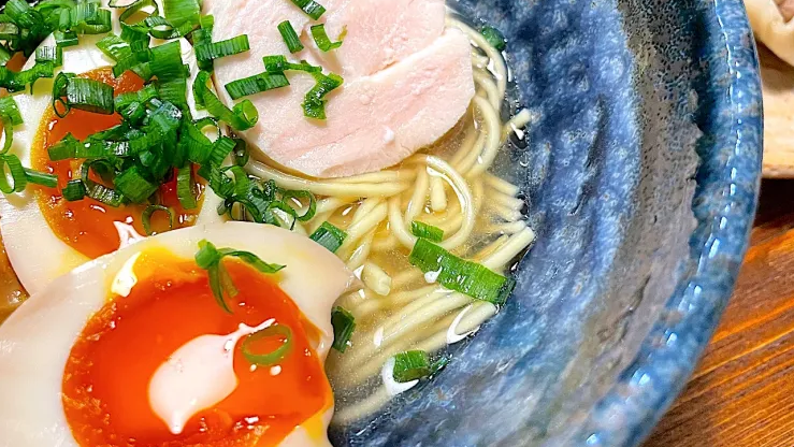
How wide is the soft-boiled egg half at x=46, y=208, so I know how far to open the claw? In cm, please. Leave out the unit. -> 4.4
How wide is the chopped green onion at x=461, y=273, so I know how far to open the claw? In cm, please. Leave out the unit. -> 0.6
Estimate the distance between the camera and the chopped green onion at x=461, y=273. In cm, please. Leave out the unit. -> 18.4
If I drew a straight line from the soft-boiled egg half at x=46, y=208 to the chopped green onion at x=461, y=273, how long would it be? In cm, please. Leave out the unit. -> 7.4
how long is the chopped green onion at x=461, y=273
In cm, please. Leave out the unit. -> 1.9
